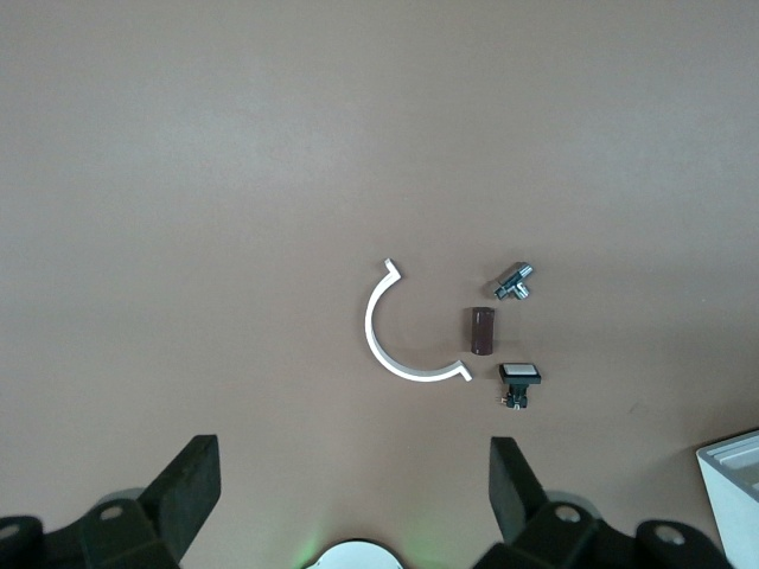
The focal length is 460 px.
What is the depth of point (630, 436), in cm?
66.4
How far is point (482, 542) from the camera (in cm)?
70.8
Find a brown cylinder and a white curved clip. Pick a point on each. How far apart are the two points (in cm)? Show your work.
Brown cylinder: at (483, 317), depth ≈ 60.8 cm
White curved clip: at (457, 368), depth ≈ 62.8 cm
Difference in the image plane ≈ 7.7 cm
Depth difference = 62.8 - 60.8 = 2.0 cm
Total distance = √(difference in the image plane² + depth difference²) = √(7.7² + 2.0²) = 8.0 cm
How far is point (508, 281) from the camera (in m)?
0.60
